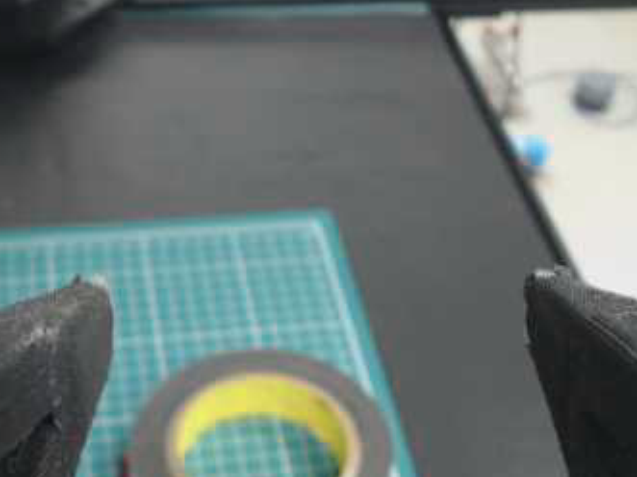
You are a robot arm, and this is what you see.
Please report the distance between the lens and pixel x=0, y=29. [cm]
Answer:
About 77.6 cm.
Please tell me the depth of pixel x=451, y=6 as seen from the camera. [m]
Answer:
The camera is 0.886 m from pixel x=451, y=6.
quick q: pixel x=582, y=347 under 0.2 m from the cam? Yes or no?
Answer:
yes
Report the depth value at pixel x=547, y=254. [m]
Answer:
0.703 m, roughly.
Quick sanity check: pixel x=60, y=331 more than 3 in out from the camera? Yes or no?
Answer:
yes
